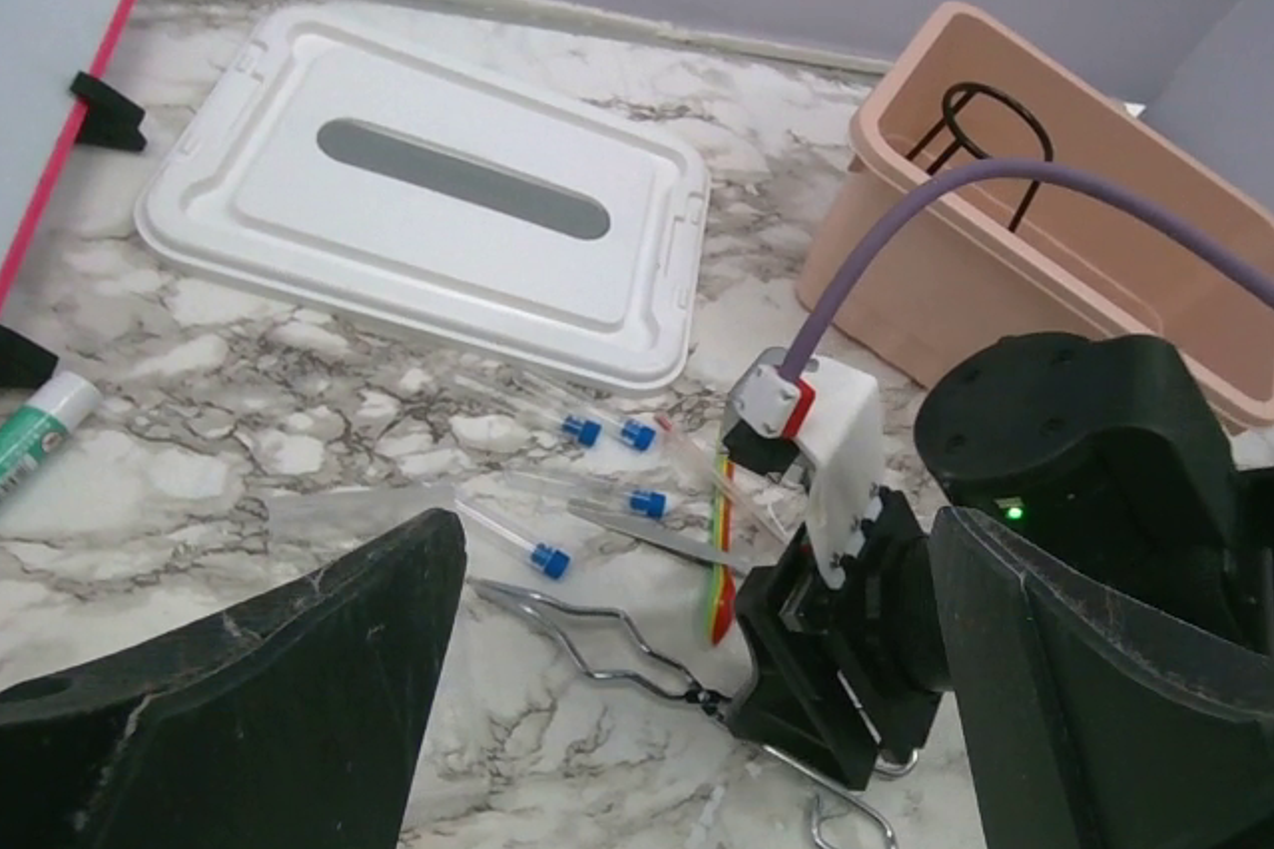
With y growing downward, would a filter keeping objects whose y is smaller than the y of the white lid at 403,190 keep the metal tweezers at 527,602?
no
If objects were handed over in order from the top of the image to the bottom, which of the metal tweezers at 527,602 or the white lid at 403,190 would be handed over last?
the metal tweezers
